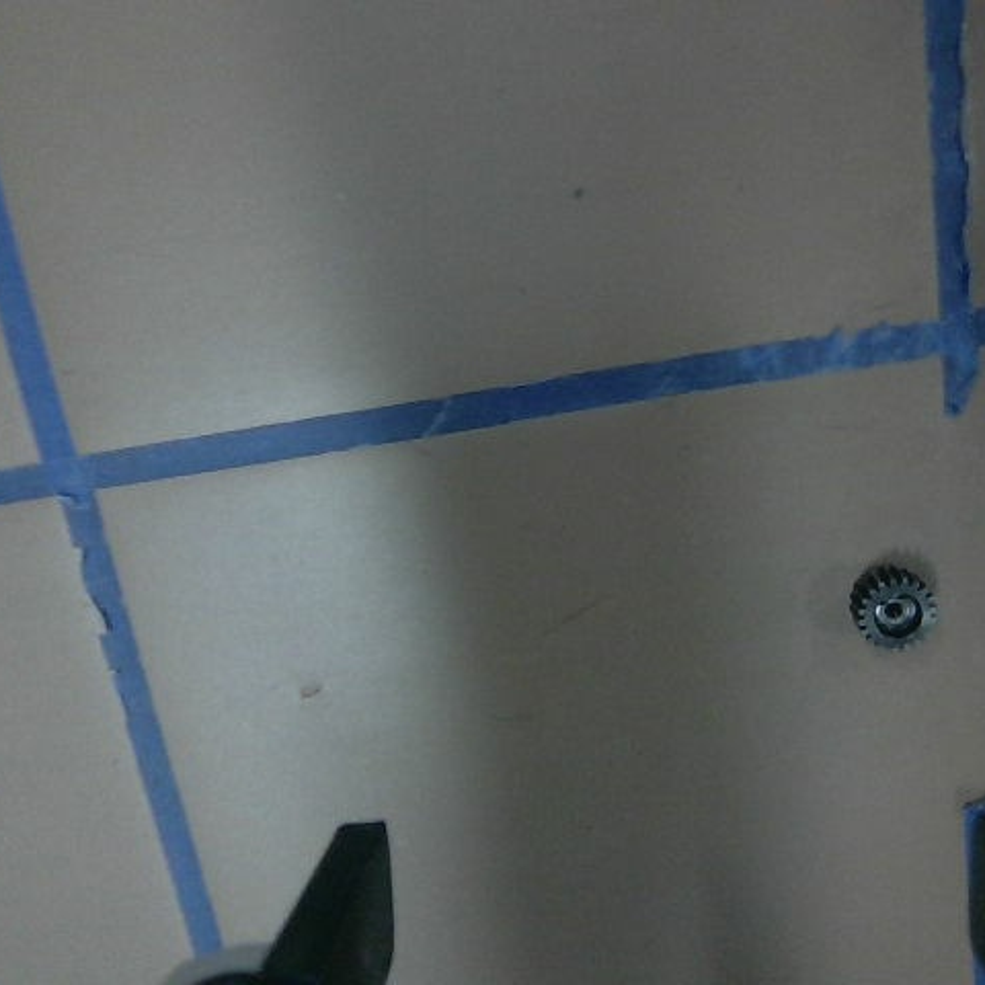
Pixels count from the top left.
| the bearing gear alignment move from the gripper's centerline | right by 0.069 m, up by 0.015 m |
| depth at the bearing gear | 0.266 m |
